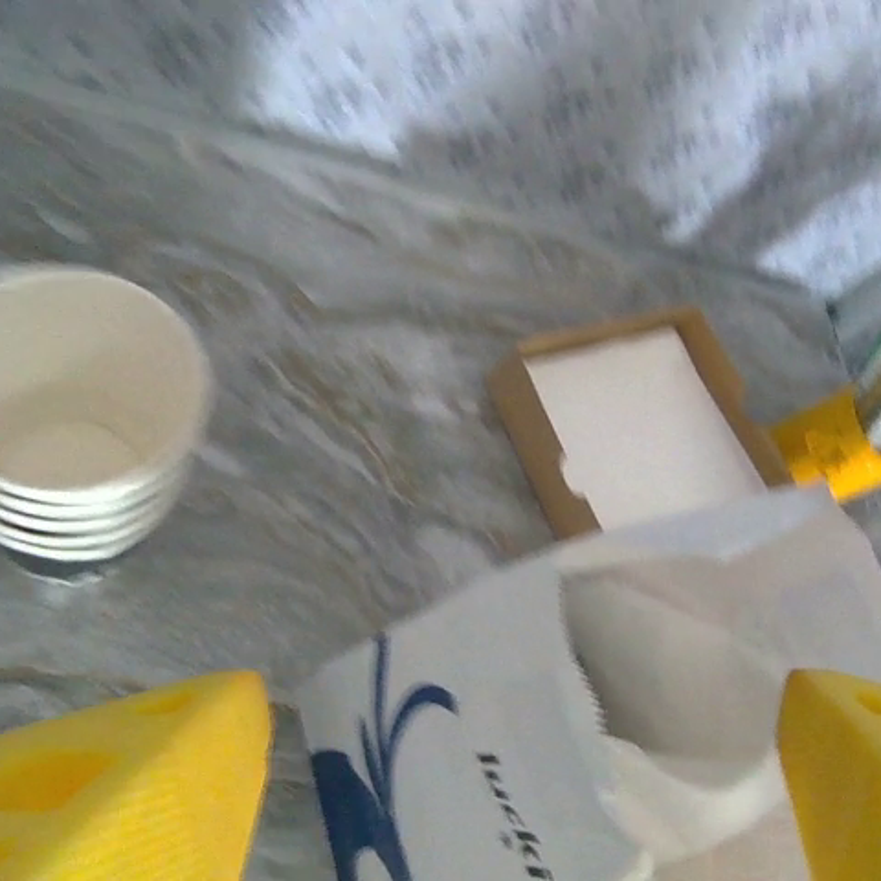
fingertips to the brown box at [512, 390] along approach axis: 0.431 m
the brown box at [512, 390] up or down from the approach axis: down
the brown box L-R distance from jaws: 0.006 m left
